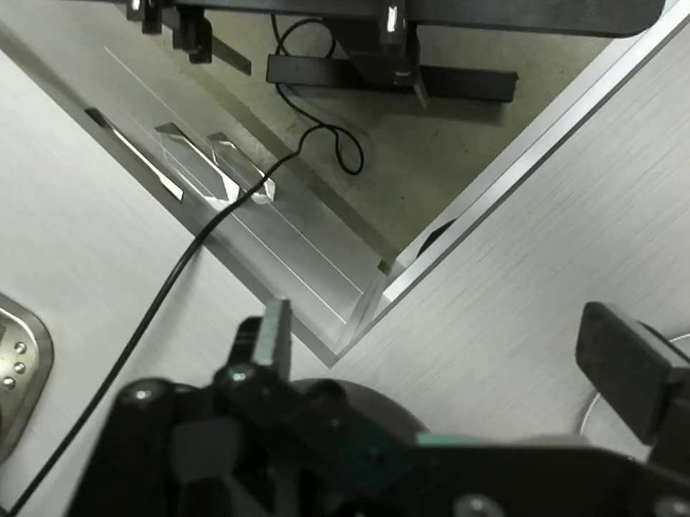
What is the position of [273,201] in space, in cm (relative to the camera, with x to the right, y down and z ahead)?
(-13.8, -11.0, 101.4)

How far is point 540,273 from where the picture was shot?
19.05 inches

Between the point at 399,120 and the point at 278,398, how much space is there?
1435mm

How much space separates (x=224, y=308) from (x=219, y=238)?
9.1 centimetres

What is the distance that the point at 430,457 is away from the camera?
0.084 meters

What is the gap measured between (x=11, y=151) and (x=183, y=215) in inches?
8.92

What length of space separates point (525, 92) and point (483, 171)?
252 millimetres

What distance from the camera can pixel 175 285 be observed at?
0.597m

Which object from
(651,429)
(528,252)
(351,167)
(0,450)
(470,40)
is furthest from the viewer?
(351,167)

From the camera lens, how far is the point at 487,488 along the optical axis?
0.085 metres

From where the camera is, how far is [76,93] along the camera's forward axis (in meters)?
0.709

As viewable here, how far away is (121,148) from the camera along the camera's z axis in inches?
25.53

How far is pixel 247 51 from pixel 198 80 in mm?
182

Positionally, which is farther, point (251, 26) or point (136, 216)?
point (251, 26)

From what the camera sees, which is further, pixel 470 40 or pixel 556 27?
pixel 470 40

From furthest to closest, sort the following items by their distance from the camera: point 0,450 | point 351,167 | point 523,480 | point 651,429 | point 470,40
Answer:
point 351,167 → point 470,40 → point 0,450 → point 651,429 → point 523,480

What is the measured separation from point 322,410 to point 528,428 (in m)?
0.472

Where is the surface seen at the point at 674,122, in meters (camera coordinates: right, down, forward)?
(0.274, -0.113, 0.444)

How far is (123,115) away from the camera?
2.610ft

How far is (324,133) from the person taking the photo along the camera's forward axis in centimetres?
152.4

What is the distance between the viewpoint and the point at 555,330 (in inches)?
19.27

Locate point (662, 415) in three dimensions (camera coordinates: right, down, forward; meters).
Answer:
(0.074, 0.037, 0.125)

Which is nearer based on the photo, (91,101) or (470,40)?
(91,101)
